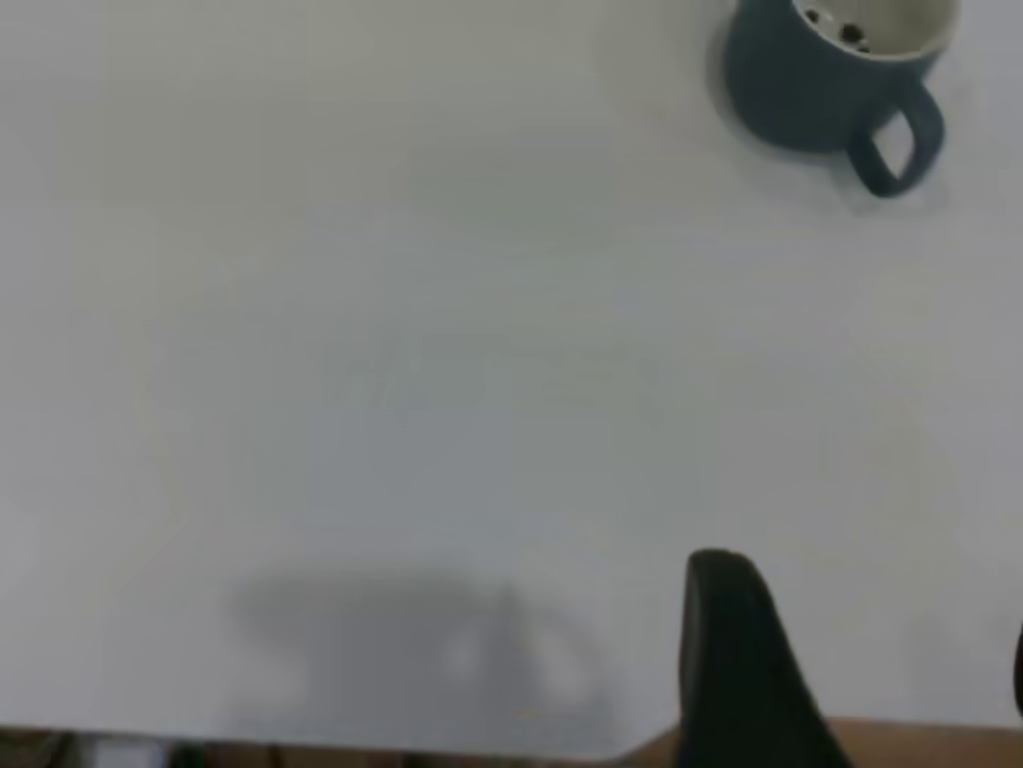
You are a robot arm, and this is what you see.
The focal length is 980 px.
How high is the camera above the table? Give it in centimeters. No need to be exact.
Approximately 45cm
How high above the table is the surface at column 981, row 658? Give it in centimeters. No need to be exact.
Approximately 0cm
